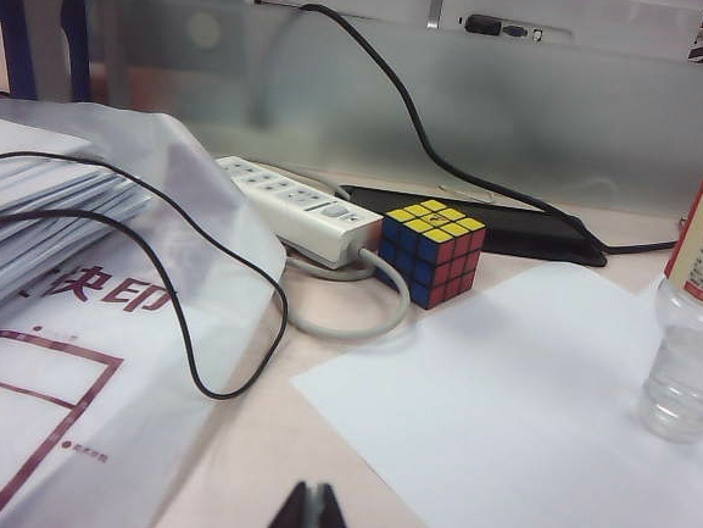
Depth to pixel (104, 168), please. 367mm.
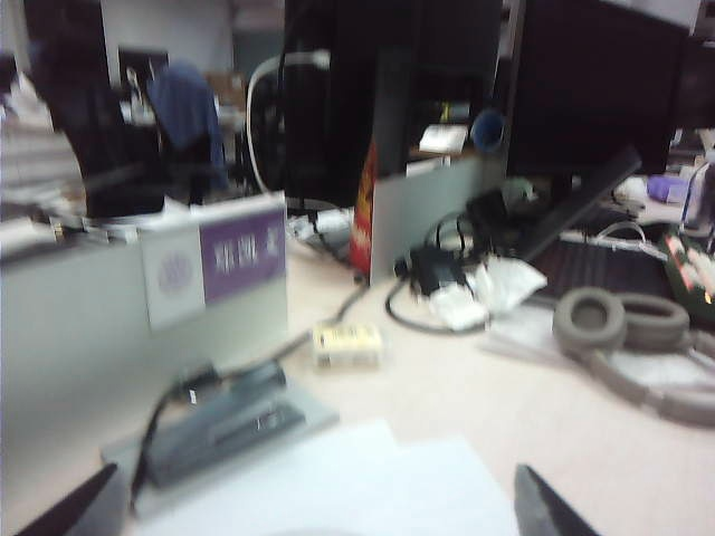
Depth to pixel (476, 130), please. 1092mm.
